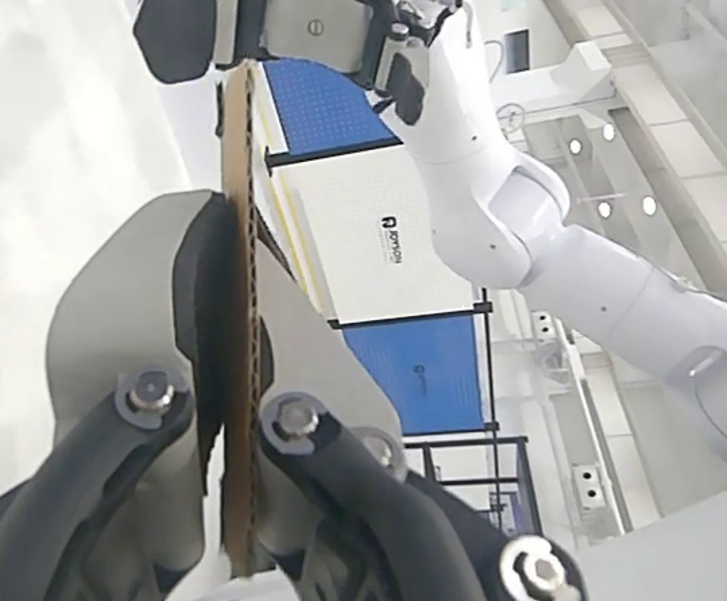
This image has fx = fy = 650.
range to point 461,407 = 5.10 m
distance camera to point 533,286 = 0.65 m
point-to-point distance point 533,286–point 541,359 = 5.65 m
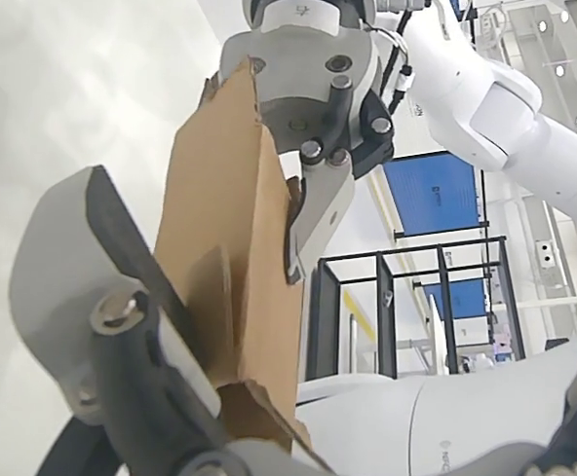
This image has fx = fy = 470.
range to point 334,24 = 0.21 m
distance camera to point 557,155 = 0.48 m
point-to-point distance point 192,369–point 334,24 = 0.17 m
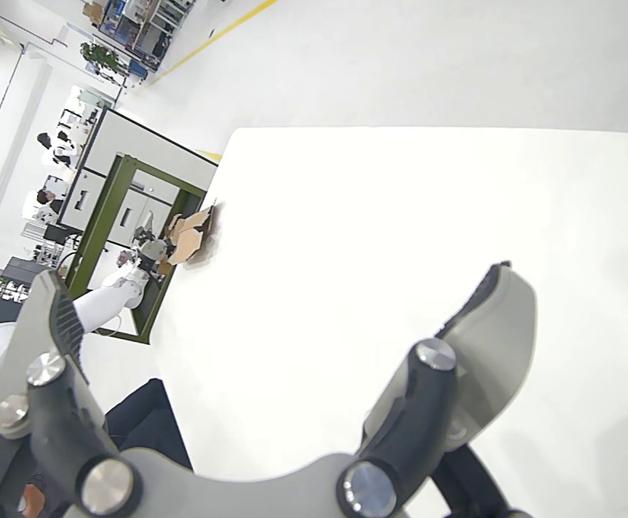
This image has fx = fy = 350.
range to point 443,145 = 0.38 m
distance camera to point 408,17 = 1.52 m
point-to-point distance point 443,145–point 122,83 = 6.75 m
